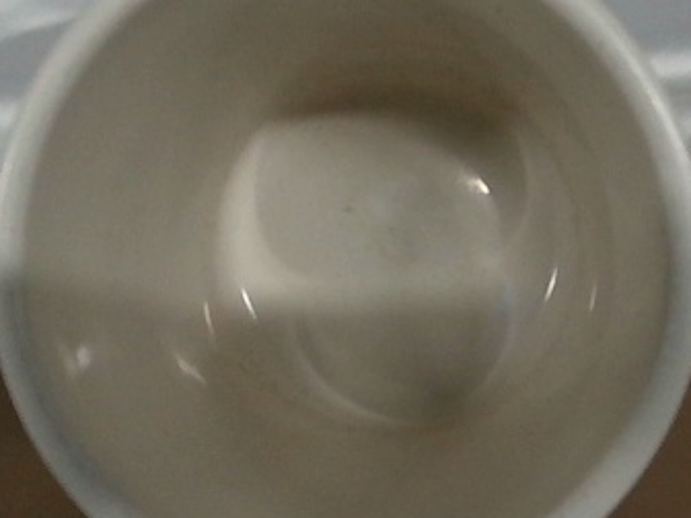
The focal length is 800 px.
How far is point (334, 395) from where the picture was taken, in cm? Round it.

Point (334, 395) has a depth from the camera of 17 centimeters.

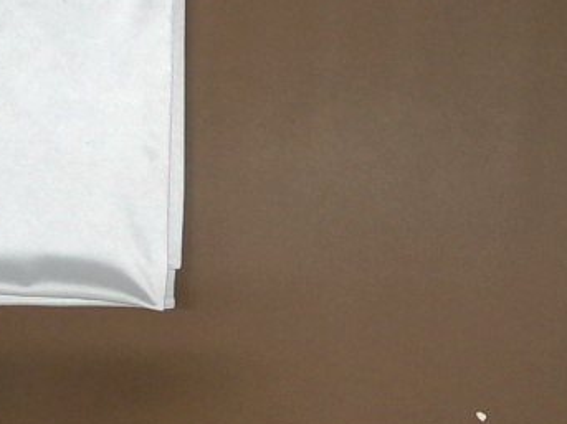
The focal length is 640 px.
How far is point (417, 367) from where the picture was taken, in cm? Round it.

Point (417, 367) has a depth from the camera of 62 centimeters.

